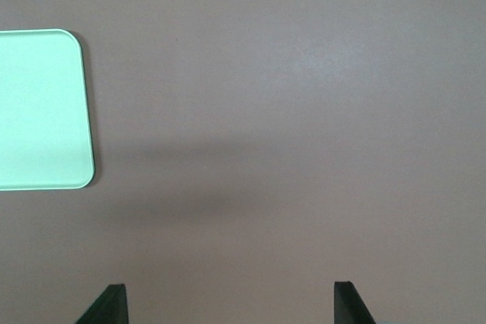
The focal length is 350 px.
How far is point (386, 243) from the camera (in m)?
0.63
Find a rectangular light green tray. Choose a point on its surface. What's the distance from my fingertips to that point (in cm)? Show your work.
Where the fingertips would meet: pixel (231, 288), depth ≈ 16.4 cm
Rectangular light green tray: pixel (25, 110), depth ≈ 59.4 cm
Forward = object depth - fingertip depth = 59.4 - 16.4 = 43.0 cm
Right of the fingertips ≈ -37.9 cm
Down from the fingertips ≈ -14.4 cm
Straight-line distance = √(forward² + right² + down²) = √(43.0² + (-37.9)² + (-14.4)²) = 59.1 cm
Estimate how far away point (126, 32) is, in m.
0.57
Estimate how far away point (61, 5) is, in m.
0.57
